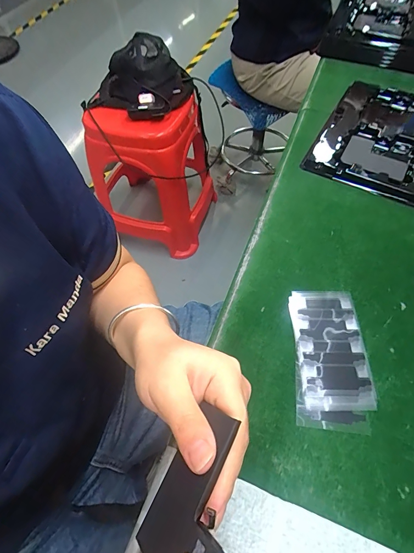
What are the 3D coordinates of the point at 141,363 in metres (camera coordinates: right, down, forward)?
(-0.042, 0.056, 0.206)

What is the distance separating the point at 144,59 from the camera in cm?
91.6

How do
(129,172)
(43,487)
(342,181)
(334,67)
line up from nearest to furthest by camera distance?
(43,487)
(342,181)
(334,67)
(129,172)

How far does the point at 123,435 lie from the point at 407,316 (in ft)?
1.252

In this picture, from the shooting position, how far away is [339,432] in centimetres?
24.6

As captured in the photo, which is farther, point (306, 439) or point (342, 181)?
point (342, 181)

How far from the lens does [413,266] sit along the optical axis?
0.323 metres

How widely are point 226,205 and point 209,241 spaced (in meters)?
0.249

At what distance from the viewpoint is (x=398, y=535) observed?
0.212 metres

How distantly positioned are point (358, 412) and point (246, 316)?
11.7cm

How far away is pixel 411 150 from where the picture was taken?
40.5cm

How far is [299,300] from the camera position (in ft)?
0.999

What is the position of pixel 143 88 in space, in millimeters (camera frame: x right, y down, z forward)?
(-182, -532, 912)

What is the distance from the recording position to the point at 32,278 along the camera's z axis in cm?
23.3

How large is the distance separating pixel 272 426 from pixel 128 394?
0.874 ft

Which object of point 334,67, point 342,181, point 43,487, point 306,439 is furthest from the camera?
point 334,67

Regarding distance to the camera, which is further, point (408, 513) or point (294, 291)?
point (294, 291)

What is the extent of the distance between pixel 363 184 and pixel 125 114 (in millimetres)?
768

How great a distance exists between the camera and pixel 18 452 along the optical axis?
0.253 m

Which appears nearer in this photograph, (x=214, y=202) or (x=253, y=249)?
(x=253, y=249)

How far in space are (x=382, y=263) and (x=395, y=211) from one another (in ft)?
0.260

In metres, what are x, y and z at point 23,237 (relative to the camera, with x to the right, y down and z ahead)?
(-0.125, -0.027, 0.220)

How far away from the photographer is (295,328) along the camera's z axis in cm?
29.1
